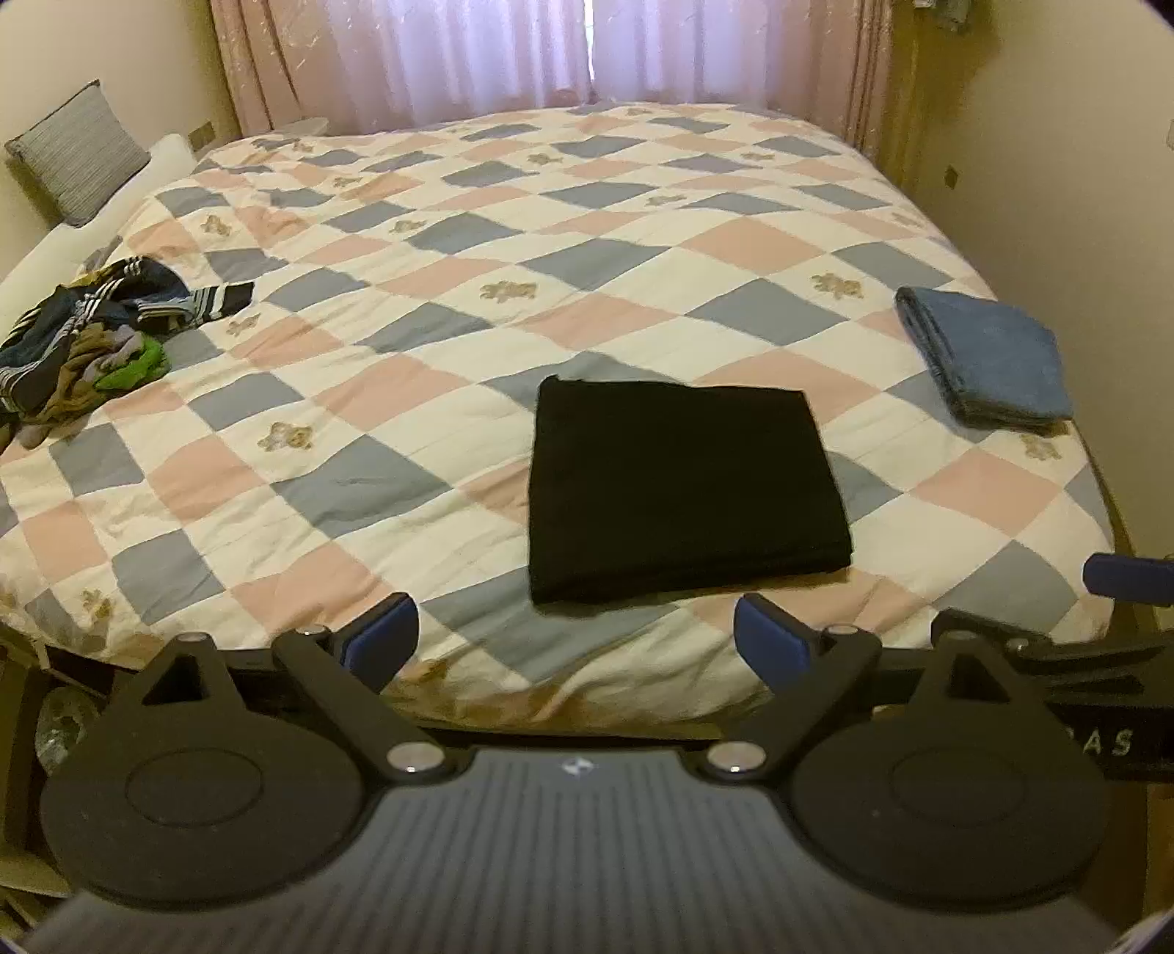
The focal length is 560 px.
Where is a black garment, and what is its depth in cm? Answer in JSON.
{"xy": [682, 489], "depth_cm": 49.6}
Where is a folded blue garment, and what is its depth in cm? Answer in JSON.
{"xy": [987, 357], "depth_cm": 55.8}
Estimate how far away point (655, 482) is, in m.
0.503
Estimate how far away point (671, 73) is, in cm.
162.7
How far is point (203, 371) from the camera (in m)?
0.708
